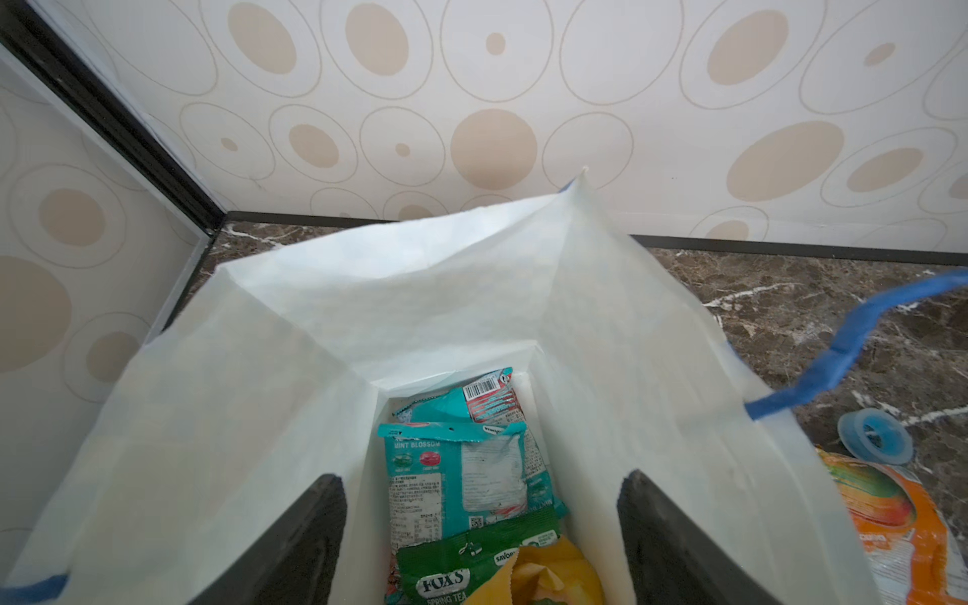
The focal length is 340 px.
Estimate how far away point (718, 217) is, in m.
0.462
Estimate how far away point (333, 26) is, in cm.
31.1
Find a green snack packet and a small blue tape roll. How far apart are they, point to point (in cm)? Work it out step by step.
Green snack packet: at (445, 568), depth ≈ 26.5 cm
Small blue tape roll: at (875, 437), depth ≈ 33.2 cm
Offset in the image plane ≈ 42.3 cm
Depth offset = 33.2 − 26.5 = 6.7 cm
Distance = √(offset in the image plane² + depth offset²) = √(42.3² + 6.7²) = 42.8 cm
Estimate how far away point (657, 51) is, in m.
0.307
